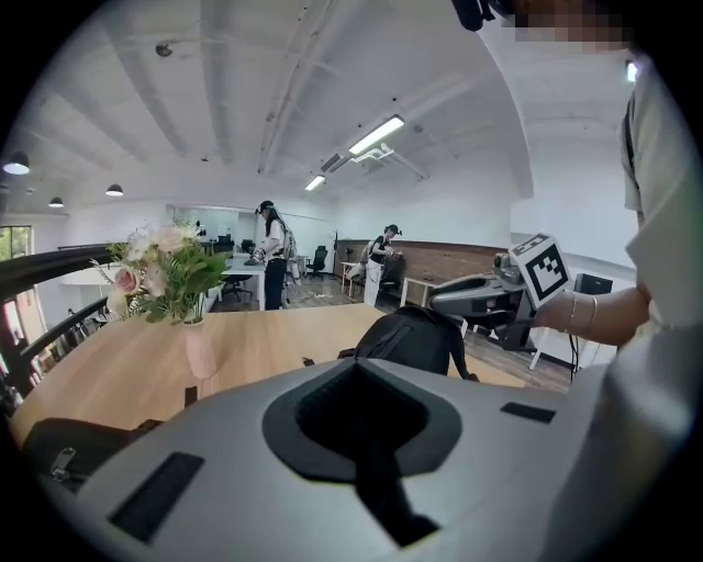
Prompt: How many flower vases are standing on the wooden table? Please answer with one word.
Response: One

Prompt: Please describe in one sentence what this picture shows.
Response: The picture shows a bright, white-walled room seen over a grey gripper, with a wooden table holding a vase of flowers and black bags, a person close by on the right holding a device with a black-and-white square marker, and two people standing at tables in the background.

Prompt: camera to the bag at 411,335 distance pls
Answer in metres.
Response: approx. 0.19 m

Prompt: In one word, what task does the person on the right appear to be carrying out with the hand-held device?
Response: Manipulation

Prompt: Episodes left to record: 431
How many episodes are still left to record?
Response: There are 431 episodes left to record.

